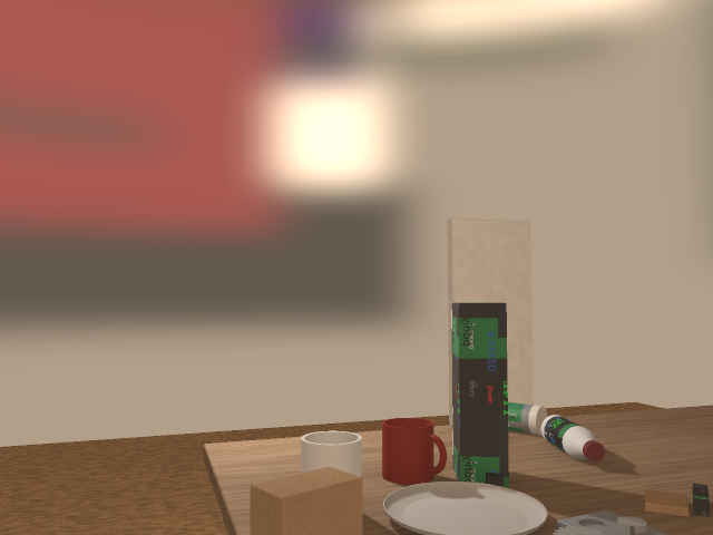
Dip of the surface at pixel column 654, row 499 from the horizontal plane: 2°
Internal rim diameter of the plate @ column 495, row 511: 8 inches
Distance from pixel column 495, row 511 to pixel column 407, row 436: 6 inches
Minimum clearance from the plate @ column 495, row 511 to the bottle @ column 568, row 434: 8 inches
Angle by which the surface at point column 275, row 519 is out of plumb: 0°
